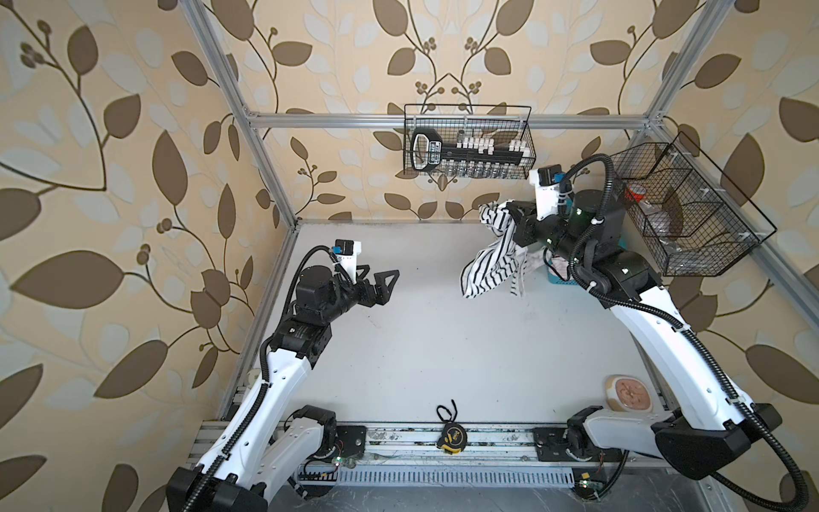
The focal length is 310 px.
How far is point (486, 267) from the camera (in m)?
0.701
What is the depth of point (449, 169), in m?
0.890
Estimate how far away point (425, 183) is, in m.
1.129
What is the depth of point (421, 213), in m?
1.240
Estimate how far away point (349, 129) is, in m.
0.973
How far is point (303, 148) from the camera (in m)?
1.021
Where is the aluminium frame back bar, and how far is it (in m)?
(247, 121), 0.927 m
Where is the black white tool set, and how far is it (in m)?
(468, 156), 0.850 m
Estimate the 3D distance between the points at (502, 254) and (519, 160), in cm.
33.2
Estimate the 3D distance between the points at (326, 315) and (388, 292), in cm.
13.5
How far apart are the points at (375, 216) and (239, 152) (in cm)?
50.1
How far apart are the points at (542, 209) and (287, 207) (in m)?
0.974
